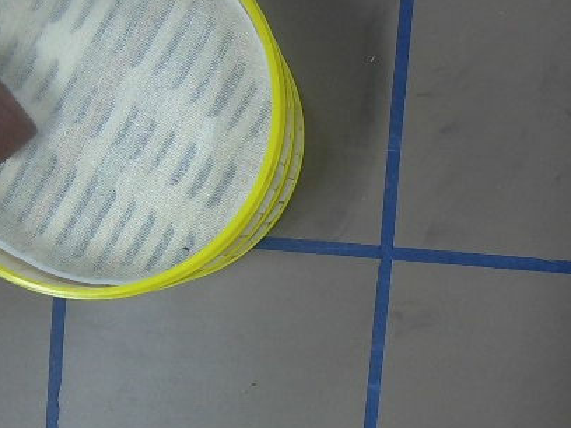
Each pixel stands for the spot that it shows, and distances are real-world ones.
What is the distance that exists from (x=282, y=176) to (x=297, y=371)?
0.165 meters

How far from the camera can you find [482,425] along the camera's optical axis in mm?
476

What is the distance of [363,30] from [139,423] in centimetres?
34.3

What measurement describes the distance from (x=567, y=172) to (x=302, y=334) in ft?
0.769

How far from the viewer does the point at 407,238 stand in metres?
0.481

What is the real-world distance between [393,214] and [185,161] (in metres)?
0.163

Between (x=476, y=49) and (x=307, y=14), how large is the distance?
0.128 m

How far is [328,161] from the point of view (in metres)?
0.487

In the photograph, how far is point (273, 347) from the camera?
0.493 meters

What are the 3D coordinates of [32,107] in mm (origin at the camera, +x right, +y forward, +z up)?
(-154, 421, 65)

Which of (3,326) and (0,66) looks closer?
(0,66)

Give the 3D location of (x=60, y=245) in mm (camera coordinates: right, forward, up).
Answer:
(-139, 420, -20)

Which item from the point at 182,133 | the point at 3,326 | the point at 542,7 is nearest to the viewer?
the point at 182,133

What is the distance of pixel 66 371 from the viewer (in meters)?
0.510

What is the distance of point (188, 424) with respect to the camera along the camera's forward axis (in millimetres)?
501

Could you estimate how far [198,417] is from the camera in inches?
19.68

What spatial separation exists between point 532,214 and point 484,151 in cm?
6.0

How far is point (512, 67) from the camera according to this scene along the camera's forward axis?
0.472 metres

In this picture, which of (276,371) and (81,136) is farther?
(276,371)

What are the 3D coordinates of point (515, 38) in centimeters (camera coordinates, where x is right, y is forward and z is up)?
(17.0, 47.2, 13.1)

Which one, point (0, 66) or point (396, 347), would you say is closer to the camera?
point (0, 66)

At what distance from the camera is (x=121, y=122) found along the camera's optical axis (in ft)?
1.363

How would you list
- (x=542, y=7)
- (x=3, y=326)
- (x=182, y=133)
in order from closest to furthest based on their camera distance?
(x=182, y=133)
(x=542, y=7)
(x=3, y=326)
